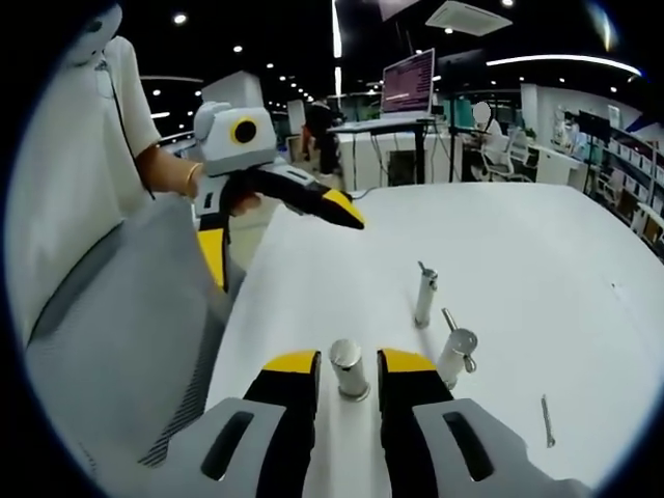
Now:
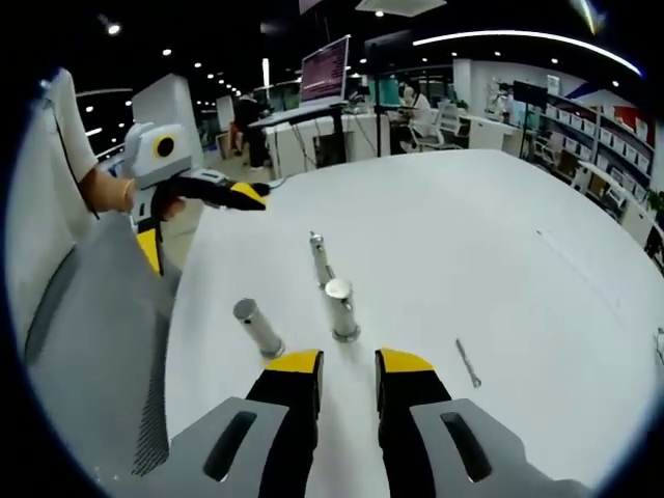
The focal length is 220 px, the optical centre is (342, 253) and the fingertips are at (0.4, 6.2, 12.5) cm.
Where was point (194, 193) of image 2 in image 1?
[274, 192]
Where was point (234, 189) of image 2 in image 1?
[327, 197]
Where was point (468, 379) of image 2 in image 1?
[543, 438]
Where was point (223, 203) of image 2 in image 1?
[309, 211]
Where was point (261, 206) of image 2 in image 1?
[359, 224]
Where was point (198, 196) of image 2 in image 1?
[279, 196]
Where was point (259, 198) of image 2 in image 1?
[356, 213]
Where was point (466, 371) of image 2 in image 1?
[544, 429]
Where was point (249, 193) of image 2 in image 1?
[344, 205]
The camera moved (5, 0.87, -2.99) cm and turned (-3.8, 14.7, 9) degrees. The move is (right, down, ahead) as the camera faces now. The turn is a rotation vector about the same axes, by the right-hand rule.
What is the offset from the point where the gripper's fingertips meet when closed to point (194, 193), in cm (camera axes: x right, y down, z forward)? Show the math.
In image 1: (274, 192)
Lens distortion: too large to triangulate
Estimated depth ≈ 21.4 cm
Right of the camera ≈ -17.9 cm
Down from the camera ≈ -7.2 cm
Offset = (right, down, depth) - fingertips = (-17.9, -7.2, 21.4) - (0.4, 6.2, 12.5) = (-18.3, -13.4, 8.9) cm
Between the fingers? no
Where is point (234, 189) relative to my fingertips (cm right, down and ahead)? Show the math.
In image 1: (327, 197)
Lens distortion: too large to triangulate
Estimated depth ≈ 21.5 cm
Right of the camera ≈ -11.9 cm
Down from the camera ≈ -7.1 cm
Offset = (right, down, depth) - fingertips = (-11.9, -7.1, 21.5) - (0.4, 6.2, 12.5) = (-12.3, -13.3, 9.0) cm
Between the fingers? no
